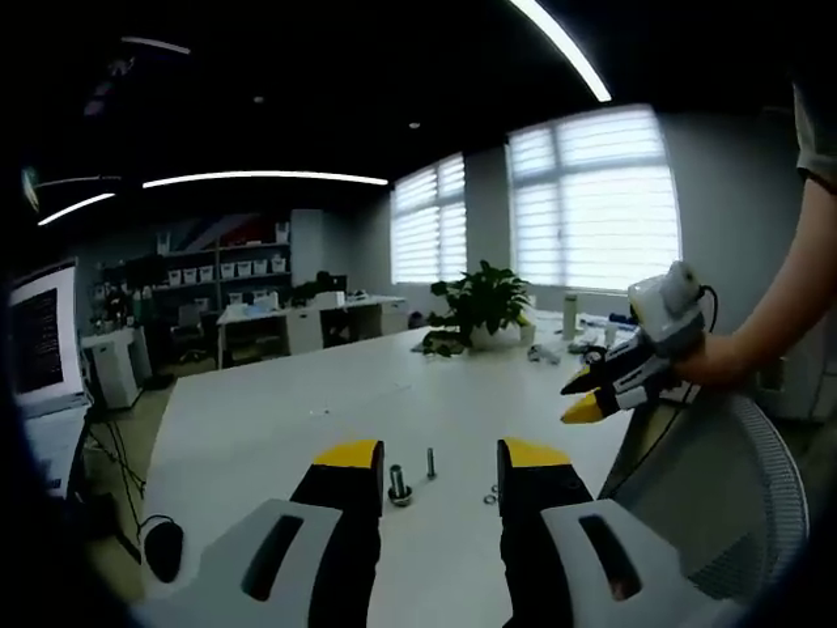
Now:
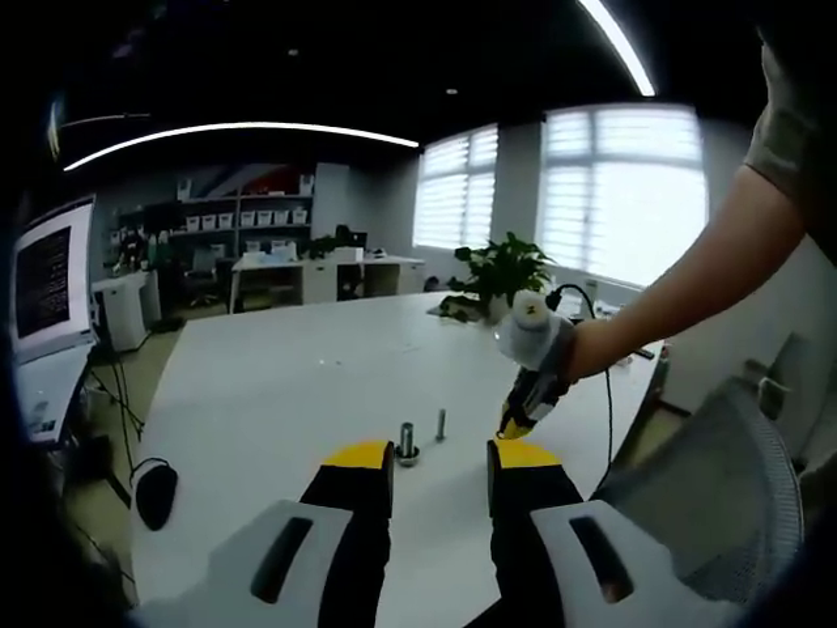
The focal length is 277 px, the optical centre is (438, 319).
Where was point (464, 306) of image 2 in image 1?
[446, 340]
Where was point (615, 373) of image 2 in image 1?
hidden
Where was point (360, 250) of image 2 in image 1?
[341, 294]
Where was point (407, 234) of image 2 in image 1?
[386, 273]
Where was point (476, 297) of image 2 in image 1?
[457, 329]
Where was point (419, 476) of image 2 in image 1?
[413, 514]
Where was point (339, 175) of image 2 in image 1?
[314, 221]
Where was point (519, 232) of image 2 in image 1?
[493, 258]
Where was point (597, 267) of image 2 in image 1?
[575, 280]
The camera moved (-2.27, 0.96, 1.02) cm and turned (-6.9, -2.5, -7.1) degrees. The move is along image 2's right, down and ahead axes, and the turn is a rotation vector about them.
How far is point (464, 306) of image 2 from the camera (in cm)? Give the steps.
Same point in image 1: (446, 340)
Lens distortion: small
Without the rotation = (446, 340) rotated by (6.9, 2.5, 7.1) degrees = (457, 308)
Parallax in x = 457 - 464 = -7 px, too small to triangulate
Depth ≈ 106.2 cm
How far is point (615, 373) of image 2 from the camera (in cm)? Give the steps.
Same point in image 1: hidden, so can't triangulate
Depth ≈ 69.6 cm
